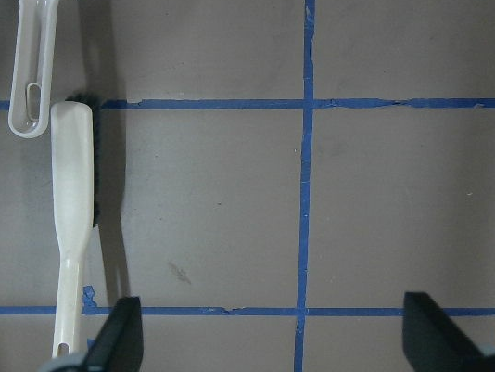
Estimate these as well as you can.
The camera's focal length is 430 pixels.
Left or right: which direction should I push the white brush handle near (x=71, y=117) to close its gap with the photo's centre line?

right

Which half of the picture (right or left) would you mask so that the white brush handle near (x=71, y=117) disappears?

left

To tow the dustpan handle near (x=36, y=31) closer to the centre of the photo, which side of it should the rope be tied to, right or left?

right

